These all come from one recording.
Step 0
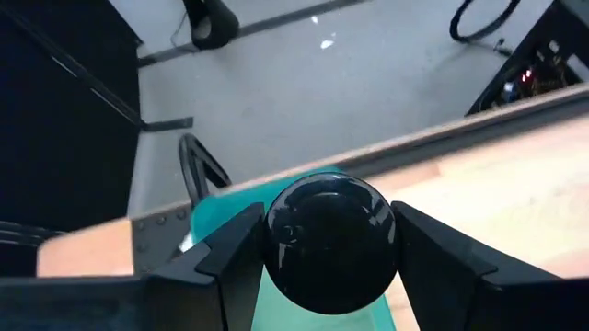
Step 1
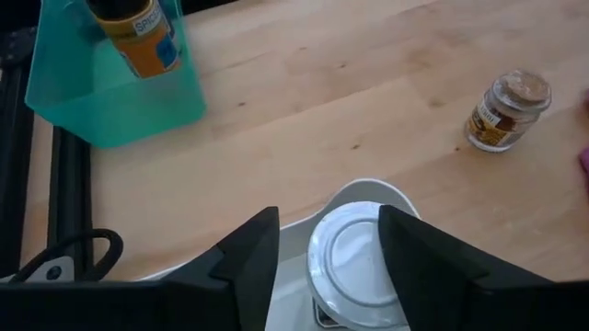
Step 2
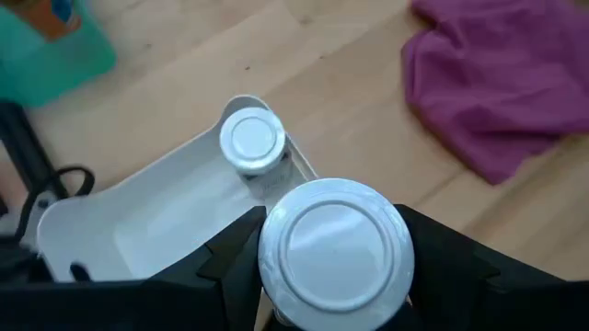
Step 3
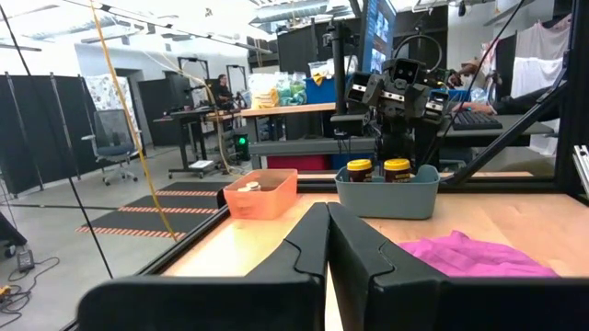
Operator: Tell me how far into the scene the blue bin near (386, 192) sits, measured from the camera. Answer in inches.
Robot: 22.6 inches.
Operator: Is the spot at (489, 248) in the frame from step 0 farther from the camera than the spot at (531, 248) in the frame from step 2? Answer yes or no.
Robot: No.
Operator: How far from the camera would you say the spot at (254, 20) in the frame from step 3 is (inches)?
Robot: 201.7 inches.
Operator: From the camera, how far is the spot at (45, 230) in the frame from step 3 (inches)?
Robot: 116.6 inches.
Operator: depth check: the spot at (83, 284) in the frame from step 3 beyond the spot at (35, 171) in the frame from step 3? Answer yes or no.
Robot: No.
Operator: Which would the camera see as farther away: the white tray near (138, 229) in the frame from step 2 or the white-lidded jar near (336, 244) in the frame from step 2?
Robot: The white tray.
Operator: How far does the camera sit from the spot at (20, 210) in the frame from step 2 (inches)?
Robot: 11.5 inches.
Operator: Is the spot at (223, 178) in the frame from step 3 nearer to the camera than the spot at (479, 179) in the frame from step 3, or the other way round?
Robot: The spot at (479, 179) in the frame from step 3.
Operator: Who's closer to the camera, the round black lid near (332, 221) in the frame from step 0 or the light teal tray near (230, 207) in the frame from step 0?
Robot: The round black lid.
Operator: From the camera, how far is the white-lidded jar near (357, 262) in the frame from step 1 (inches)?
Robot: 4.2 inches.
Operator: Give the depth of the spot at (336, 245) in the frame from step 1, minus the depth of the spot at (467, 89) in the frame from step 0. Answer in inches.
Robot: -44.6 inches.
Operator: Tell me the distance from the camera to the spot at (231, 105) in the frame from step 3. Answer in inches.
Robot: 195.0 inches.
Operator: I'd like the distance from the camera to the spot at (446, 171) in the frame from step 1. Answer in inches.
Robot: 9.8 inches.
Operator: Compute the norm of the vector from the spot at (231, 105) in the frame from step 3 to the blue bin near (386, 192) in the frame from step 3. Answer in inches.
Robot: 184.6 inches.
